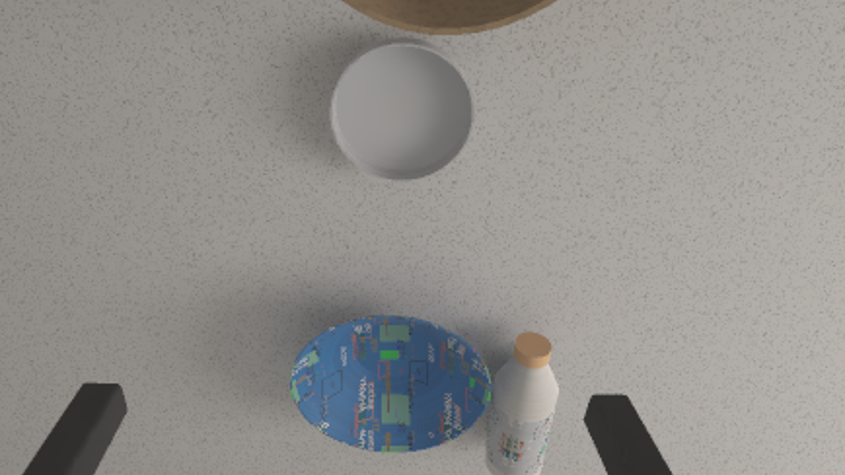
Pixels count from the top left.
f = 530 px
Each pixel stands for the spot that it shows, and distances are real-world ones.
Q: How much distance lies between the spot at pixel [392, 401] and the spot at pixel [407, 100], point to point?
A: 29.4cm
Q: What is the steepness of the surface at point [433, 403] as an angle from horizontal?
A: 42°
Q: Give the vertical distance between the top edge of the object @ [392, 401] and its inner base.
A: 4.7cm
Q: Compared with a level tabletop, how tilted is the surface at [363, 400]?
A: 41°
